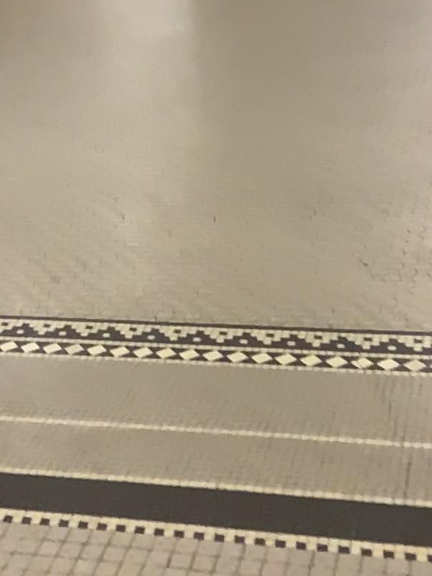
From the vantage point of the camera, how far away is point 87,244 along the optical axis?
3.61 metres

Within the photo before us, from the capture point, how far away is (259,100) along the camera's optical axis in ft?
16.1

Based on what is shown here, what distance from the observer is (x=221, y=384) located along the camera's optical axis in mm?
2769

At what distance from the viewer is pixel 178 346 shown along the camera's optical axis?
295cm

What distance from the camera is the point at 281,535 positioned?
7.25 ft

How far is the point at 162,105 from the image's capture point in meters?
4.94

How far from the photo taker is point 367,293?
3.13 meters

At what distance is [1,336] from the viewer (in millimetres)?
3089

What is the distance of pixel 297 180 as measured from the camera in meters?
3.99

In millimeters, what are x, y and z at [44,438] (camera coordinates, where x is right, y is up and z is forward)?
(-390, -341, 2614)
